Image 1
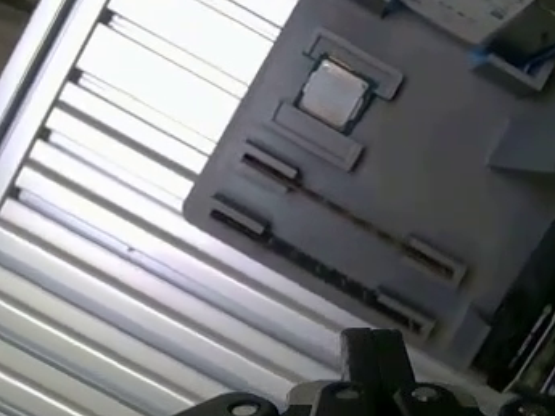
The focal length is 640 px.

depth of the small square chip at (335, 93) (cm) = 36
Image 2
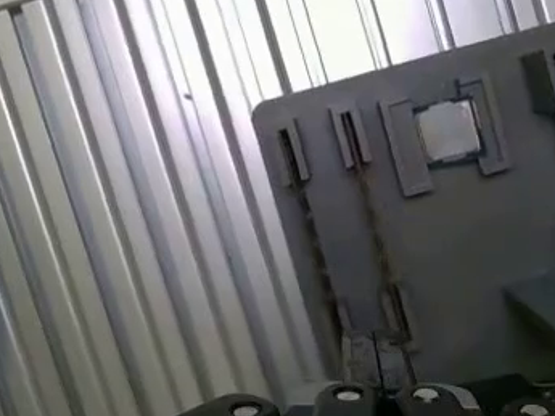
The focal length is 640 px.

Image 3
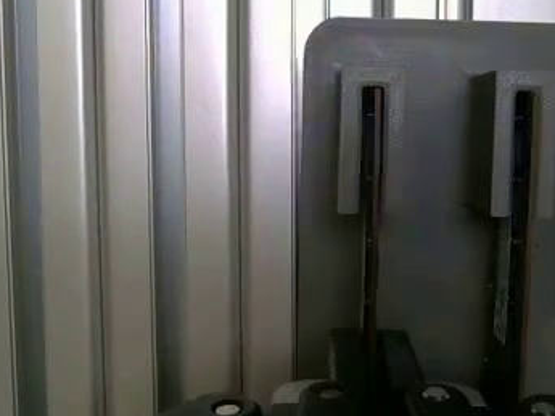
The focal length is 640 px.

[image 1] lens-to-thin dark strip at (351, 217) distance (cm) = 37
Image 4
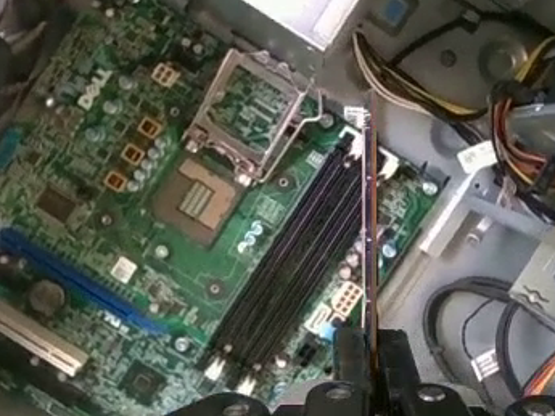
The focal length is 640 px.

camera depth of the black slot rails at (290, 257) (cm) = 37
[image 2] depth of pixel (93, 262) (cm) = 39
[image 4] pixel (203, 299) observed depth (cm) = 38
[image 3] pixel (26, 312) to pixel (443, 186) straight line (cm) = 12
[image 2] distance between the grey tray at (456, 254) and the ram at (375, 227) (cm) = 5
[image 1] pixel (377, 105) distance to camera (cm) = 36
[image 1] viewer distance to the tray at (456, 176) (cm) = 37
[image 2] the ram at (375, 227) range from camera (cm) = 37
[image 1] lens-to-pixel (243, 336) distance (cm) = 39
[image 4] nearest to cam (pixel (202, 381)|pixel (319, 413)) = pixel (319, 413)
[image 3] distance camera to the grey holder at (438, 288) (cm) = 17
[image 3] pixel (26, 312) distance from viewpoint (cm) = 18
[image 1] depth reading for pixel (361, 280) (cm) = 37
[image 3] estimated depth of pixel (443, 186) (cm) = 16
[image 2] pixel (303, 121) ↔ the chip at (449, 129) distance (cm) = 8
